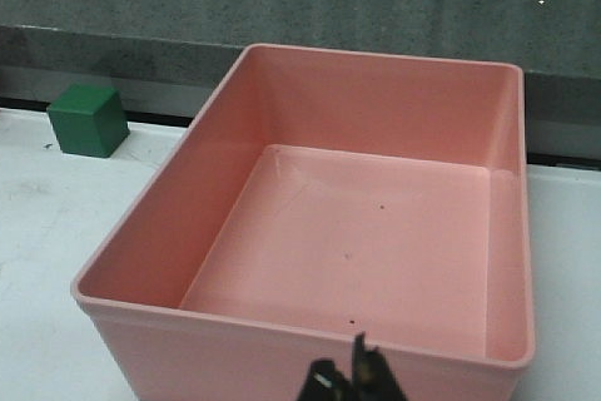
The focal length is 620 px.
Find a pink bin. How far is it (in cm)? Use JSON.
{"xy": [339, 194], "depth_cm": 54.2}
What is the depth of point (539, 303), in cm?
45.2
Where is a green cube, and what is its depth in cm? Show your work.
Position in the image: (87, 115)
Opposite edges: (76, 83), (100, 157)
Apparent span = sqrt((100 - 76)^2 + (157 - 83)^2) = 78 px
True span: about 7.5 cm
Depth = focal length * true span / apparent span = 620 * 7.5 / 78 = 59.6 cm
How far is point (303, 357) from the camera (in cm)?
31.7
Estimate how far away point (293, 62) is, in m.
0.541
